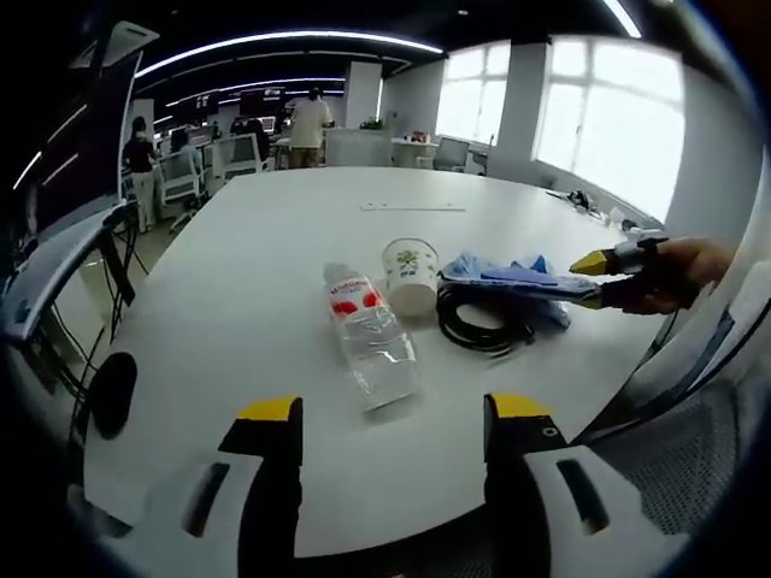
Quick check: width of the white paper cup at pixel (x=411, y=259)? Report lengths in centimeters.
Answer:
Probably around 6 cm.
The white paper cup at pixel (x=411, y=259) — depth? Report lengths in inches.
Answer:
11 in.
